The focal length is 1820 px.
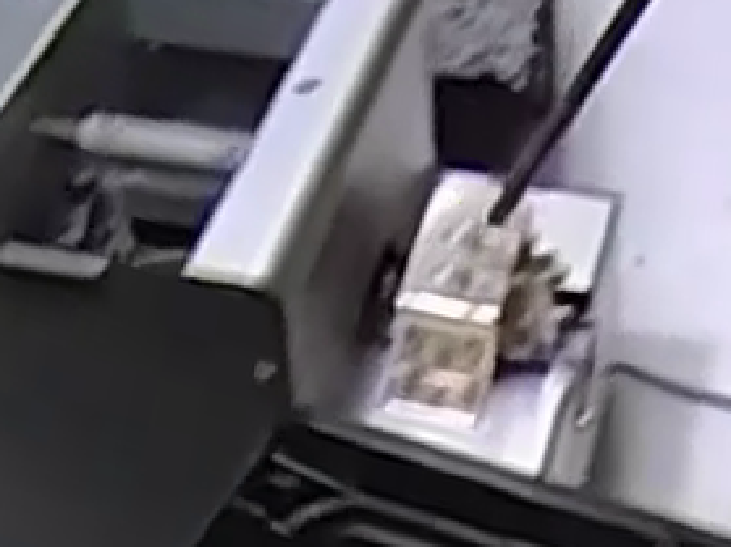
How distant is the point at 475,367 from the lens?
0.459 m

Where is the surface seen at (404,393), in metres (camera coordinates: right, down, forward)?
(0.010, 0.030, 0.458)

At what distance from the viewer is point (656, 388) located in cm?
55.4

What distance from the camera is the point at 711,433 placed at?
54.5cm

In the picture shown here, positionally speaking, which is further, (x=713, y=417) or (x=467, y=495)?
(x=713, y=417)

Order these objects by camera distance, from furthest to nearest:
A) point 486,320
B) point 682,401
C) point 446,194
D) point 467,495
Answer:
point 682,401, point 446,194, point 486,320, point 467,495

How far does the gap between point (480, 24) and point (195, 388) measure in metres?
0.256

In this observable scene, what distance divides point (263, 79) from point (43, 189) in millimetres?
66

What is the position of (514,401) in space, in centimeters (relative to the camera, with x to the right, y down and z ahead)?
(3.8, 3.2, 45.8)

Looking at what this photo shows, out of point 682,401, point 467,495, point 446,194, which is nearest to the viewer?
point 467,495

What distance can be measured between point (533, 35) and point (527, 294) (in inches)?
6.81

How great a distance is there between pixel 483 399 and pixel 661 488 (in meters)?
0.115

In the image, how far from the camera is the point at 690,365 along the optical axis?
56.4 centimetres

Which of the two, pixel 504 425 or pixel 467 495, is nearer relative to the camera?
pixel 467 495

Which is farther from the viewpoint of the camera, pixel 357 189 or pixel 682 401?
pixel 682 401

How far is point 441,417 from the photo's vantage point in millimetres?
456

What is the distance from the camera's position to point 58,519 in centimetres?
48.5

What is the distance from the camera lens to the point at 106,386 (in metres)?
0.428

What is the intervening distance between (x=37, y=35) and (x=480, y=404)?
151 mm

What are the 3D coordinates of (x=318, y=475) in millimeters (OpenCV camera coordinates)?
(-9, 40, 365)

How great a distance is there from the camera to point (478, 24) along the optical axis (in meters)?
0.634

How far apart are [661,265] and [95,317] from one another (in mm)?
239

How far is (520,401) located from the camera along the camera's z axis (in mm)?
458
